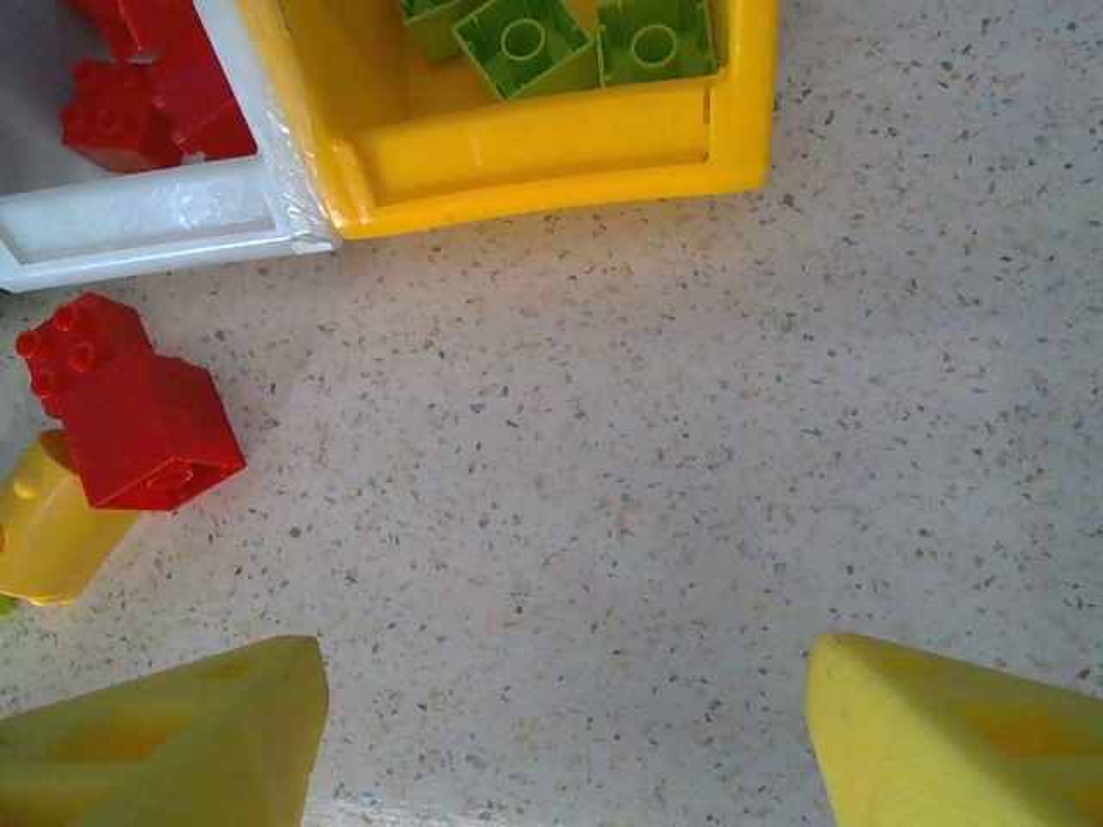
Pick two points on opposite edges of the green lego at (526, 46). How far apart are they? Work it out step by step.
Physical size ~ 3.7 cm
Edges: (467, 54), (592, 38)
Size in pixels = sqrt((592 - 467)**2 + (54 - 38)**2) = 126 px
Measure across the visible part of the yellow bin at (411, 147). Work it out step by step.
Physical size ~ 11.8 cm
Edges: (290, 119), (771, 119)
Size in pixels = 771 - 290 = 481 px
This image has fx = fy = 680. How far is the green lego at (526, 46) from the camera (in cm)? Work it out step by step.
Depth = focal length * physical size / size in pixels = 680 * 3.7 / 126 = 20.0 cm
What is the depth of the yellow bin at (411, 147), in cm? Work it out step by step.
Depth = focal length * physical size / size in pixels = 680 * 11.8 / 481 = 16.7 cm
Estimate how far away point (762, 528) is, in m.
0.185
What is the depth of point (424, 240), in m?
0.219
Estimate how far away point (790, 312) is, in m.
0.192
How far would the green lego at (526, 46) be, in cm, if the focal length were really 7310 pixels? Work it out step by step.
Depth = focal length * physical size / size in pixels = 7310 * 3.7 / 126 = 214.7 cm
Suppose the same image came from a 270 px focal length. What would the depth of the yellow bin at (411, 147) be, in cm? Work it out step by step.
Depth = focal length * physical size / size in pixels = 270 * 11.8 / 481 = 6.6 cm
